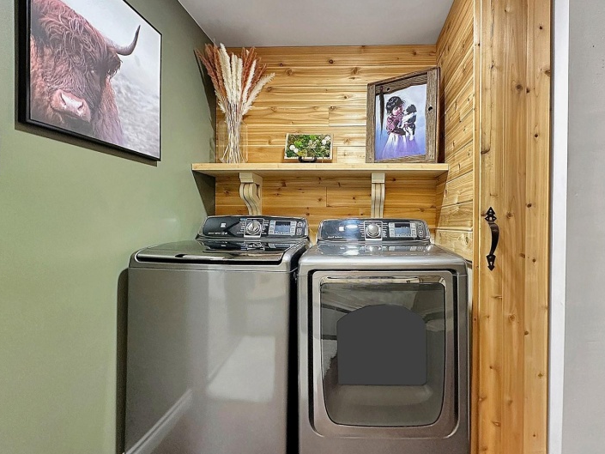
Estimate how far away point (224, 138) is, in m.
2.492
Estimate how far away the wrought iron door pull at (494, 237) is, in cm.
172.0
